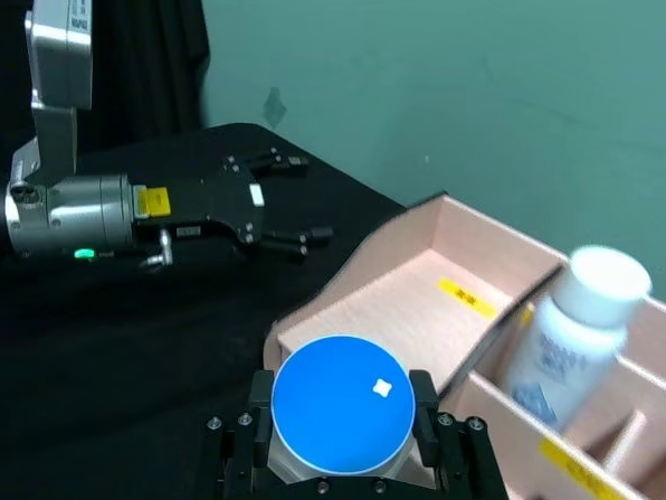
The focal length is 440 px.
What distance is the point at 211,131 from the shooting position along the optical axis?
2.586ft

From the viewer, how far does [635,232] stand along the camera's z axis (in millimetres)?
420

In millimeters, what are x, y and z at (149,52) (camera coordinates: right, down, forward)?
(-351, -378, 823)

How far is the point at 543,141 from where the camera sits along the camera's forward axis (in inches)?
17.85

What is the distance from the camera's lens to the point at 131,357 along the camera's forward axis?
1.241 ft

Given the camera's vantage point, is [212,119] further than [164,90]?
Yes

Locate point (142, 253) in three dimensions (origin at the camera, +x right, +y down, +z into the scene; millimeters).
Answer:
(-149, 3, 339)

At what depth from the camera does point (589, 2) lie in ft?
1.250

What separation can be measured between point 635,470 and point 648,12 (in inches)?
13.40

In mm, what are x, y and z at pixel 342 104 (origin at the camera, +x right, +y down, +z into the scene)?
(14, -216, 654)

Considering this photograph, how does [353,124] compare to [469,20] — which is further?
[353,124]

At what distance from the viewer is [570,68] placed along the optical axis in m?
0.410

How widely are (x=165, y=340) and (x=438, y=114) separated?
0.399 metres

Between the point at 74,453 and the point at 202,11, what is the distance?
2.678ft

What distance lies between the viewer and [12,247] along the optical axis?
282 millimetres

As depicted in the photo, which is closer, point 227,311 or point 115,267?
point 227,311

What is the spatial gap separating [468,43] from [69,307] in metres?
0.494

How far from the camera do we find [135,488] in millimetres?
291

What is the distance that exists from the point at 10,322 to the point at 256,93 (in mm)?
568

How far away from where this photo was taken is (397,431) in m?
0.142

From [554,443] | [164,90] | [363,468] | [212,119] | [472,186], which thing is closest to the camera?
[363,468]

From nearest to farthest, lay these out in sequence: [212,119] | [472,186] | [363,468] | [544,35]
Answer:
[363,468]
[544,35]
[472,186]
[212,119]

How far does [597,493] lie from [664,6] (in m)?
0.358
